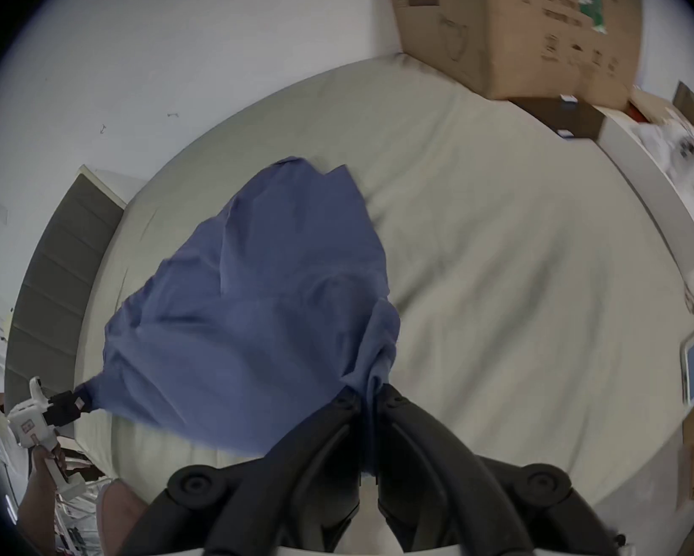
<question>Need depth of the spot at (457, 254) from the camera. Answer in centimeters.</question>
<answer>It's 21.0 cm away.</answer>
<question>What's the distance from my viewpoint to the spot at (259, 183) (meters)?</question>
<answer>Around 0.342 m.</answer>
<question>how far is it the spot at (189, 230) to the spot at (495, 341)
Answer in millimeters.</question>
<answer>approx 497 mm</answer>
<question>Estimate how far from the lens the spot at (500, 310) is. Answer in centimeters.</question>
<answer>About 17.5 cm.</answer>
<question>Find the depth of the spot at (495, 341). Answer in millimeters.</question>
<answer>About 166 mm from the camera.</answer>
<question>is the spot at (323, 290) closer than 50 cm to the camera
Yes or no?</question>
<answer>Yes</answer>
